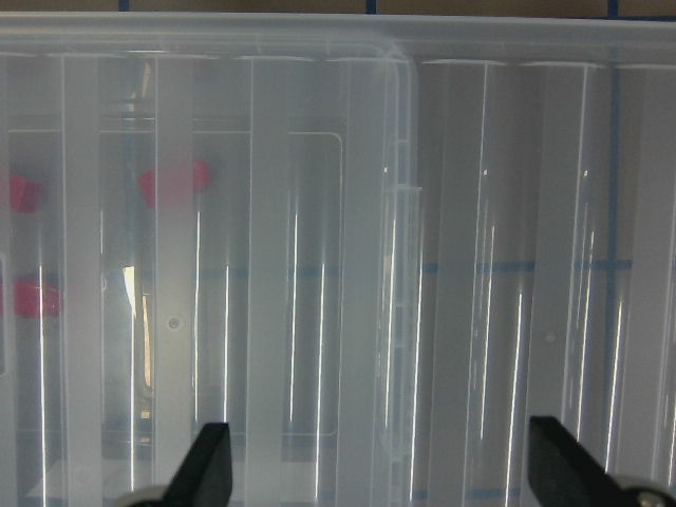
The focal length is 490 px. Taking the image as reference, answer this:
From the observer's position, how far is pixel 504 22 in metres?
0.334

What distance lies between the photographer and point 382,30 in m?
0.336

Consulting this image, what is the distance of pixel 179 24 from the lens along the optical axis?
0.327 m

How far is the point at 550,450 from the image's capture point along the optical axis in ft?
0.423

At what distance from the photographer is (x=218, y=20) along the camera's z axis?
12.76 inches

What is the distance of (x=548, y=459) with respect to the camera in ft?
0.429

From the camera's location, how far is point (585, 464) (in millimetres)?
117

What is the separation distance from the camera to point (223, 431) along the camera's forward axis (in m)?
0.137

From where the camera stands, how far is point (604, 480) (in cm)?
11.2

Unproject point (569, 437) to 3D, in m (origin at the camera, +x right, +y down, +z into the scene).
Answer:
(0.061, 0.049, 0.130)
